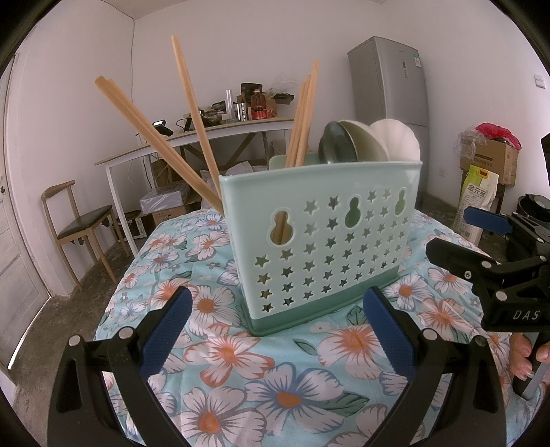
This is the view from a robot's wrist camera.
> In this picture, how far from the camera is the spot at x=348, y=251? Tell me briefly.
169 mm or so.
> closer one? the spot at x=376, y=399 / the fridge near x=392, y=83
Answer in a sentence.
The spot at x=376, y=399 is the nearer one.
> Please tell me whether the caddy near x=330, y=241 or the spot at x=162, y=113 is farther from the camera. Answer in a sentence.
It's the spot at x=162, y=113.
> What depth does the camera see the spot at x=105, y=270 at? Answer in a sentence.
The depth is 1166 mm.
